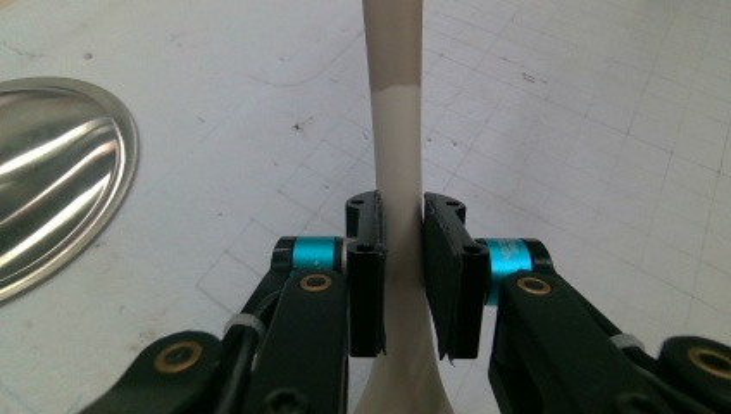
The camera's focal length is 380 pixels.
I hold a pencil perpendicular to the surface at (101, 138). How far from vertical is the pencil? 13°
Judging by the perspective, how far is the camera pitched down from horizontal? 61°
